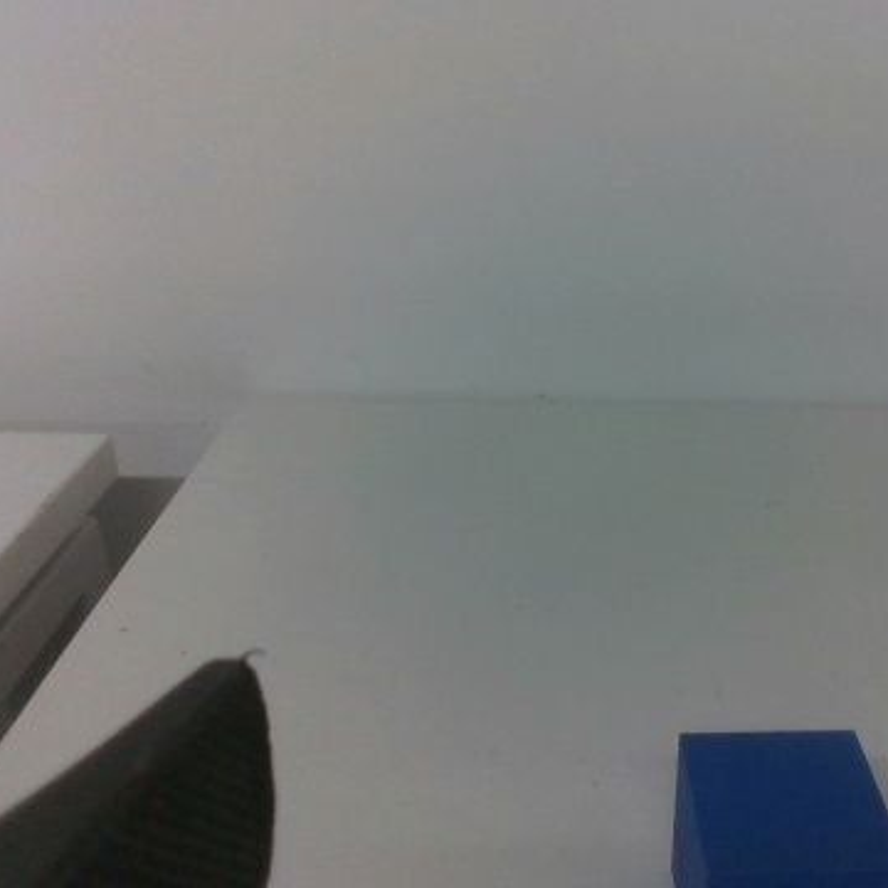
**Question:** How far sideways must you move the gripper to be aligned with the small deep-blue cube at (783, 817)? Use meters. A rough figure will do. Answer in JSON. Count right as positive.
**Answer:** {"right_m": 0.05}

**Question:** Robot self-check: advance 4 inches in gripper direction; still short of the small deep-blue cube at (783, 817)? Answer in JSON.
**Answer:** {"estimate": true}

